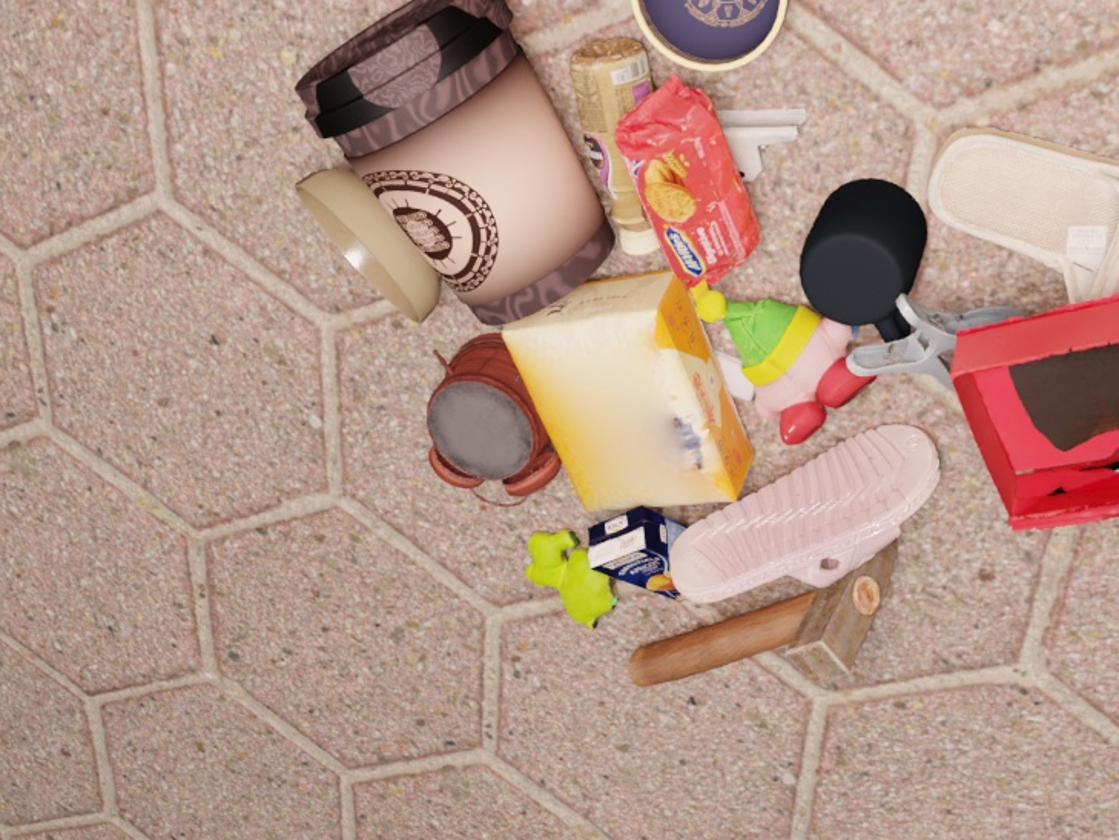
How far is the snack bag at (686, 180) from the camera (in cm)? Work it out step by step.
Edges: (652, 92), (726, 276)
Real size across the view ≈ 14.7 cm
Size in the image = √((726 - 652)² + (276 - 92)²) = 198 px
Focal length ≈ 1410 px
Depth = focal length × real size / size in the image = 1410 × 14.7 / 198 = 104.7 cm
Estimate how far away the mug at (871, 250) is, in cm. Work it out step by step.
Edges: (883, 180), (884, 341)
Real size across the view ≈ 11.9 cm
Size in the image = √((884 - 883)² + (341 - 180)²) = 161 px
Depth = focal length × real size / size in the image = 1410 × 11.9 / 161 = 104.2 cm
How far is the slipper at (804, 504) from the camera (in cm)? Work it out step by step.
Edges: (679, 595), (937, 453)
Real size across the view ≈ 23.9 cm
Size in the image = √((937 - 679)² + (595 - 453)²) = 294 px
Depth = focal length × real size / size in the image = 1410 × 23.9 / 294 = 114.6 cm
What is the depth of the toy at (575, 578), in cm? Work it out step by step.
Edges: (530, 535), (609, 611)
Real size across the view ≈ 10.1 cm
Size in the image = √((609 - 530)² + (611 - 535)²) = 110 px
Depth = focal length × real size / size in the image = 1410 × 10.1 / 110 = 129.5 cm
